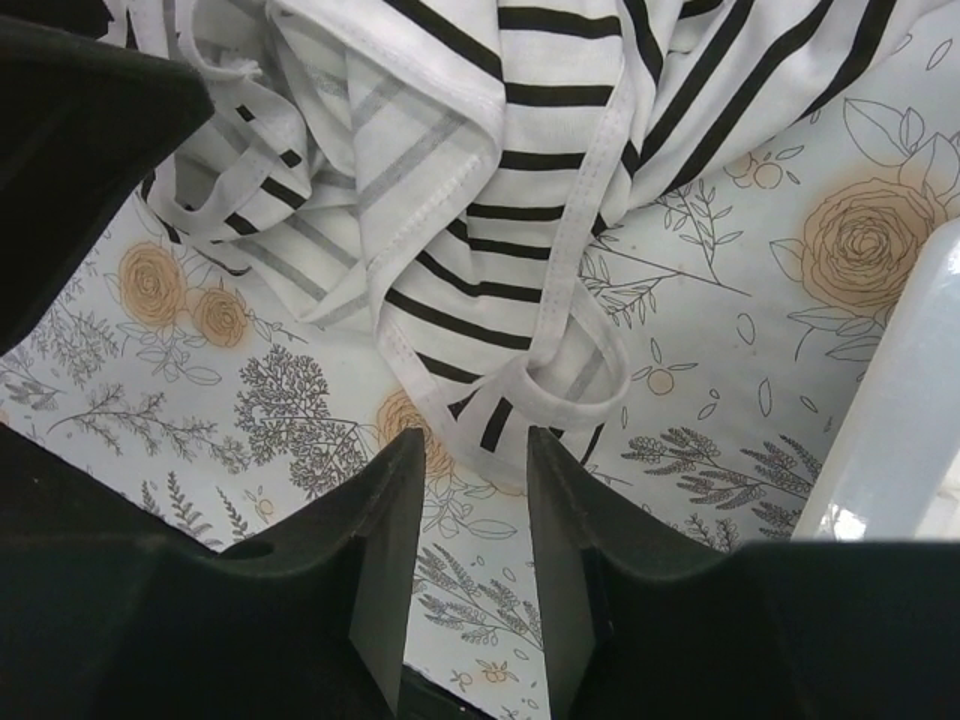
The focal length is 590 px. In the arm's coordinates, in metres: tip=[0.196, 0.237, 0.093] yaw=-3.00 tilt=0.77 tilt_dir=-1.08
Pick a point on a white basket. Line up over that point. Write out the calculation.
White basket: at (900, 405)
Spot straight below the gripper: (537, 391)
Error right in the picture ~ 0.085 m
Error up in the picture ~ 0.020 m (measured in the arm's xy plane; from this camera angle, the point appears below the landing spot)
Picture right, in the arm's axes = (cos(yaw), sin(yaw)) = (cos(-3.00), sin(-3.00)) = (-0.990, -0.141)
Picture up, in the arm's axes = (-sin(yaw), cos(yaw)) = (0.141, -0.990)
Move = error right * picture right + error up * picture up = 0.085 * (-0.990, -0.141) + 0.020 * (0.141, -0.990) = (-0.081, -0.032) m
Target = tip + move = (0.196, 0.237) + (-0.081, -0.032) = (0.115, 0.205) m
Length of the move = sqrt((-0.081)**2 + (-0.032)**2) = 0.087 m
Already lined up (within 0.02 m)? 0.087 >= 0.02, so no
